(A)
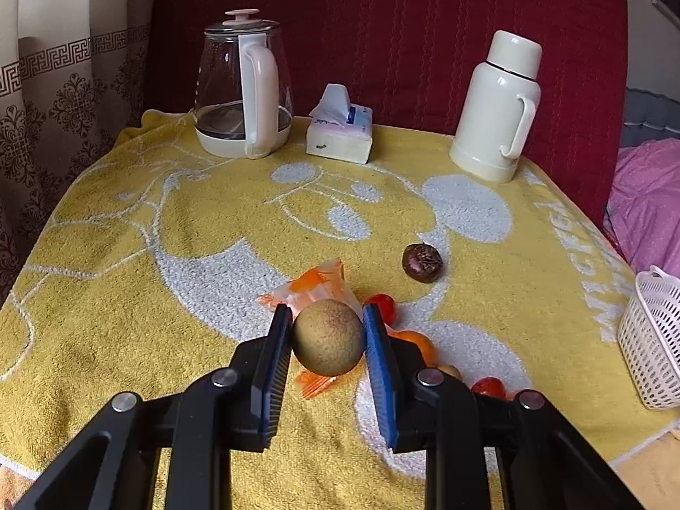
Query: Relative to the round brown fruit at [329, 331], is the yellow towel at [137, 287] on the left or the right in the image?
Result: left
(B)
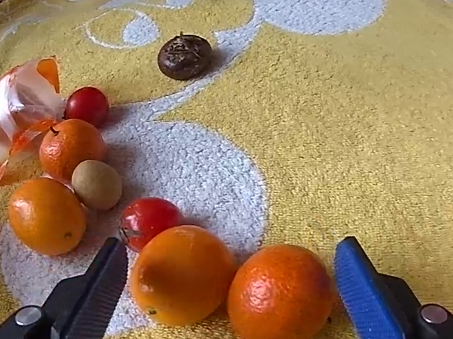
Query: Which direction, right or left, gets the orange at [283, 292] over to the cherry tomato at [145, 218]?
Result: left
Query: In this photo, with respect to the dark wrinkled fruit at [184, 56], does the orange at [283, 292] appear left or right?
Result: right
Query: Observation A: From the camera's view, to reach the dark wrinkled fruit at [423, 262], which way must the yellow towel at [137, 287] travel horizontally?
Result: right
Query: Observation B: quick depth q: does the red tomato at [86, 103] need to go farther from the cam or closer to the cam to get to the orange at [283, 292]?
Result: closer
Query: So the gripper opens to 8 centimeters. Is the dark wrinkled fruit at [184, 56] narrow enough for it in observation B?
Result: yes
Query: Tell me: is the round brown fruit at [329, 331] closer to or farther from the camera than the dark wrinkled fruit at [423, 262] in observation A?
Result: closer
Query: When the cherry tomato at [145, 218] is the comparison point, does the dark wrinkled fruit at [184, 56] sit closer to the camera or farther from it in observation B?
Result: farther
